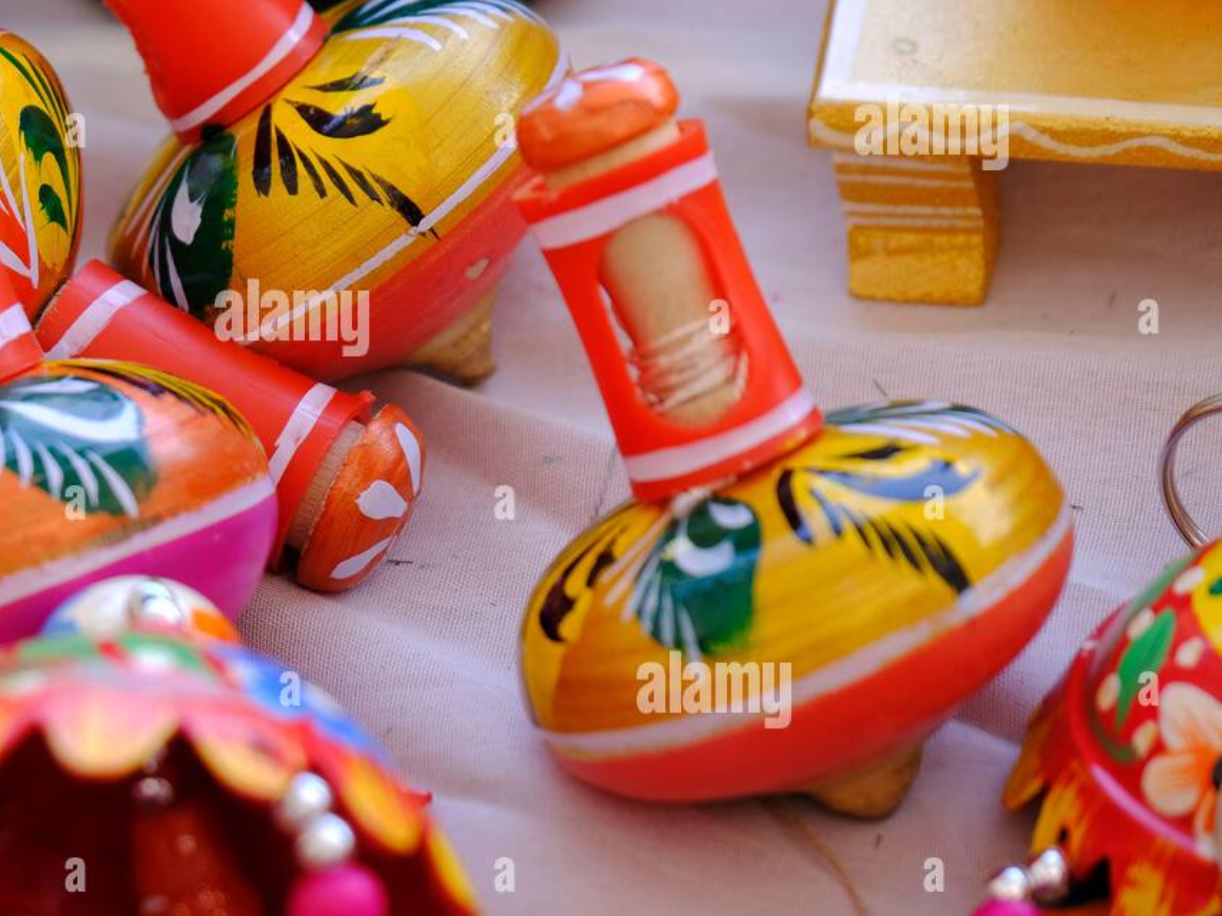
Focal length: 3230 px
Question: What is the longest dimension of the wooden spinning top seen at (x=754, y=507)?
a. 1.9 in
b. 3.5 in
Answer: b

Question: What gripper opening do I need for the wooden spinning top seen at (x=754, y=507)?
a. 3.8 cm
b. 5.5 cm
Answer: b

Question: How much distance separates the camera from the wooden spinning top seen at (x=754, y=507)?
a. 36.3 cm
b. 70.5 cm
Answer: a

